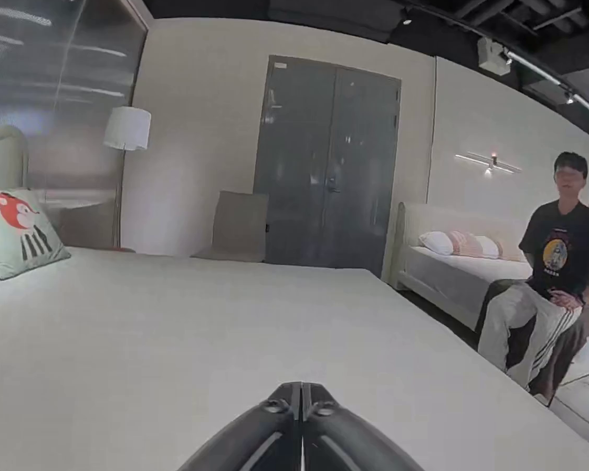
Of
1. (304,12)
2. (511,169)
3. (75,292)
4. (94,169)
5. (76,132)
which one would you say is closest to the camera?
(75,292)

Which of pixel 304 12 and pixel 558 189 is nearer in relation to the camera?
pixel 558 189

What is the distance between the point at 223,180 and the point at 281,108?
3.037 ft

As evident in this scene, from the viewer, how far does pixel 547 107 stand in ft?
10.261

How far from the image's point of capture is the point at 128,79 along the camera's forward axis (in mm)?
2466

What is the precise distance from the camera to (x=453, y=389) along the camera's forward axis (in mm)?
464

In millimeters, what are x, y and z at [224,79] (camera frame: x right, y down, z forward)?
(-715, -1592, 2740)

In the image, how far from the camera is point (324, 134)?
292.1 centimetres

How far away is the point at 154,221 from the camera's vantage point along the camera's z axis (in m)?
2.819

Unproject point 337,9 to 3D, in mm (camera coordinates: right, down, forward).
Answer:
(392, -2239, 2400)

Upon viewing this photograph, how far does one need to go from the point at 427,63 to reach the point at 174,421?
3.853 meters

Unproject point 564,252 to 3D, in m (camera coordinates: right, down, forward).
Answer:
(1.334, 0.060, 1.078)

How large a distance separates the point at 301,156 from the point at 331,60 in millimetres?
1116

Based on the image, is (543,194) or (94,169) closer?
(94,169)

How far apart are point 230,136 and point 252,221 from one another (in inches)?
47.70

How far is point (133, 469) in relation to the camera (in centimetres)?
24.2

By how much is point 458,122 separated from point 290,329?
11.177 ft

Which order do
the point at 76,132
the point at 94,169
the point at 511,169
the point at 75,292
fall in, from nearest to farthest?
the point at 75,292, the point at 76,132, the point at 94,169, the point at 511,169

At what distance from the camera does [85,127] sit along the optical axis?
1.918 m

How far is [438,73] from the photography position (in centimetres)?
292.8

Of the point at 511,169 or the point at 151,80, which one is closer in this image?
the point at 151,80

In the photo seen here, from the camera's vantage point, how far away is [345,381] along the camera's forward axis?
49.3cm

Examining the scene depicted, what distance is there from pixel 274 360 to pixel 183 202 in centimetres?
258.6
